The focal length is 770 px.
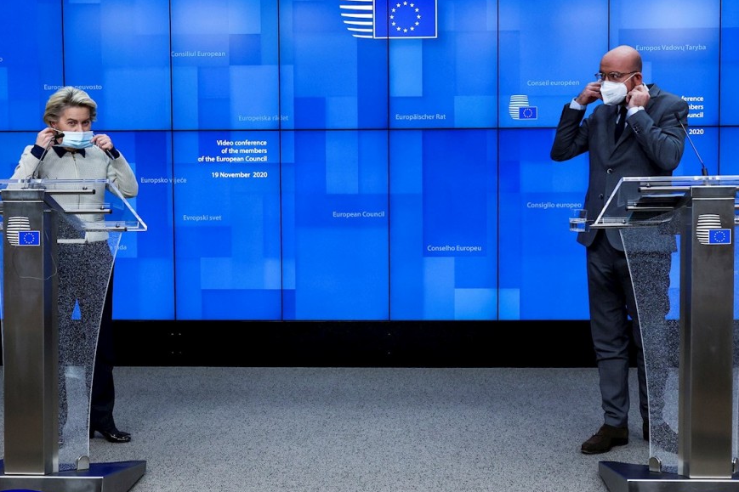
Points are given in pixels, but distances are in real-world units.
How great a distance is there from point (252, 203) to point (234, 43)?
0.99m

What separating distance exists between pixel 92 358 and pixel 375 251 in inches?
96.3

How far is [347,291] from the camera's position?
4834 millimetres

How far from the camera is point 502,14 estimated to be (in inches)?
184

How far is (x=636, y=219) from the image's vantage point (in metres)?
2.45

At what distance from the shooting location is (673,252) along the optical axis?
242cm

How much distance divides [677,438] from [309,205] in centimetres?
286

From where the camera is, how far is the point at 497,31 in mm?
4695

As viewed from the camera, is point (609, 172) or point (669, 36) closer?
point (609, 172)

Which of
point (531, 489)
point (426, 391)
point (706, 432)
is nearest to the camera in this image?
point (706, 432)

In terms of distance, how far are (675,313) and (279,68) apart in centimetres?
308

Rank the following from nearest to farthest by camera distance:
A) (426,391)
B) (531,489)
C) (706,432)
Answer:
(706,432) < (531,489) < (426,391)

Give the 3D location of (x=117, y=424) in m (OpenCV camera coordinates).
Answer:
(-1.17, 0.83, 3.62)

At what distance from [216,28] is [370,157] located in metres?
1.24

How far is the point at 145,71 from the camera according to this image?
4779mm

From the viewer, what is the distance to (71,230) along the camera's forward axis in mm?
2504

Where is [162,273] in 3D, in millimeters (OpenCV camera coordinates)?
(-1291, 169, 4837)

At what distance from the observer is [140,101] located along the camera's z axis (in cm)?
479

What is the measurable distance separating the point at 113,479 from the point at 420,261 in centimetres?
259

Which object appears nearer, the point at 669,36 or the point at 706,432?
the point at 706,432

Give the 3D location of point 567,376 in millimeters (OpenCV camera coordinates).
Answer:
(1160, 766, 4529)

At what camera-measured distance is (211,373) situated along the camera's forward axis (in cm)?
468

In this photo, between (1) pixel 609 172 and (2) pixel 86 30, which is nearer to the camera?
(1) pixel 609 172
